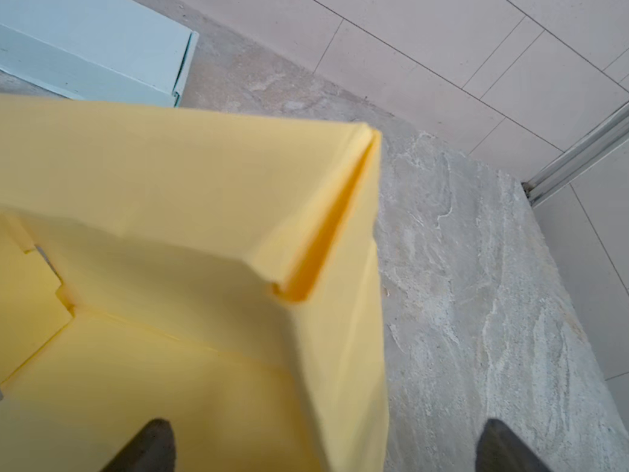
what's the in-plane offset to the finished light blue paper box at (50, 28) from the tool tip's line
Report lengths in m. Digits only. Use signs: + is right and down.
Answer: -0.205, -0.064
Estimate the distance from the camera to the finished light blue paper box. Report lengths in m. Digits only.
Answer: 0.319
